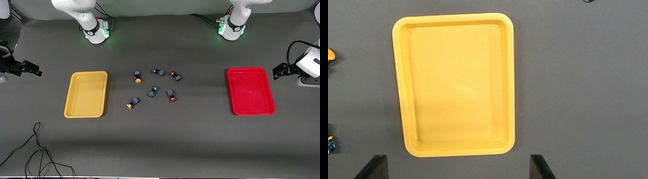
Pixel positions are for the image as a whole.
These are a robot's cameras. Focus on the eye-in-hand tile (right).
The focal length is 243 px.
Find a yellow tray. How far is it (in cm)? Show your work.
Pixel: (453, 84)
Opposite edges: (452, 15), (458, 155)
Apparent span = √((458 - 452)² + (155 - 15)²) = 140 px
Real span ≈ 33.4 cm
Depth = focal length · real span / apparent span = 243 · 33.4 / 140 = 58.0 cm
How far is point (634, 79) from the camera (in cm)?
57.6
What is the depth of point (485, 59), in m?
0.568
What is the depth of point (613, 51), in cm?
56.3
